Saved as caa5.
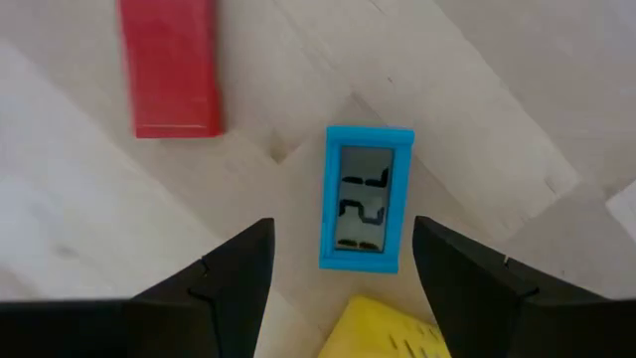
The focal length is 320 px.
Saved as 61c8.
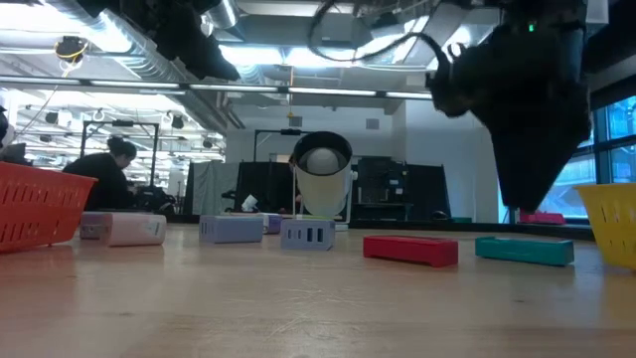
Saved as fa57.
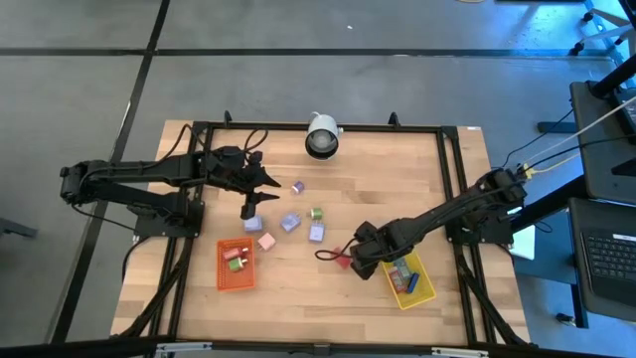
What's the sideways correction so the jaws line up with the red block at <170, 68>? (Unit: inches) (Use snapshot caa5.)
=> It comes to 2.7 inches left.
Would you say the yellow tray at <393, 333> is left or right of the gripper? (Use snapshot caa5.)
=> The answer is right.
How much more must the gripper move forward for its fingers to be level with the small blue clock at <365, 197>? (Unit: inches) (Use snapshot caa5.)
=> I'd say 1.2 inches.
